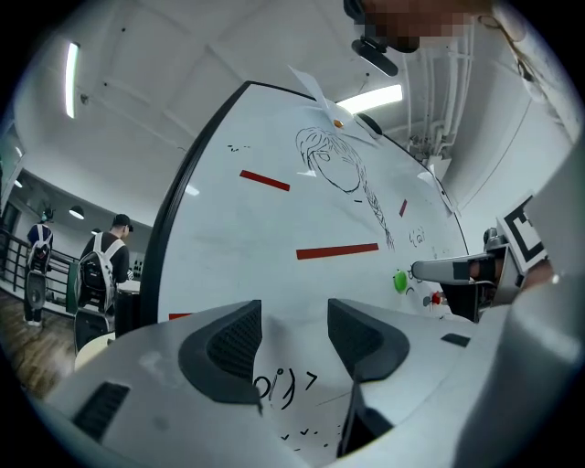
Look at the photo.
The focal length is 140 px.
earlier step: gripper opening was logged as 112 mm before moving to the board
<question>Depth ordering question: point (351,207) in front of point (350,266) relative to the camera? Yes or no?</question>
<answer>No</answer>
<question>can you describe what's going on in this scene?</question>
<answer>a gripper with two dark fingertips is in front of a big whiteboard with a face doodle, some other black marks and a few red strips on it. another gripper-like device is off to the right, near a green round thing on the board. in the background on the left, a couple of people with backpacks are standing near a railing.</answer>
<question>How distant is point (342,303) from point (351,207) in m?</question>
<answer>0.149</answer>
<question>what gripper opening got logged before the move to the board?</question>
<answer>the logged gripper opening was 112 mm.</answer>
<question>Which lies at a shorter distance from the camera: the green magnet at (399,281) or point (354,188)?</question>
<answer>green magnet at (399,281)</answer>
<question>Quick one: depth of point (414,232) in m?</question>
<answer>0.244</answer>
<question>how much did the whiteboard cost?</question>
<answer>can't tell from the photo</answer>
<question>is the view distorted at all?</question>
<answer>yes, strong fisheye distortion</answer>
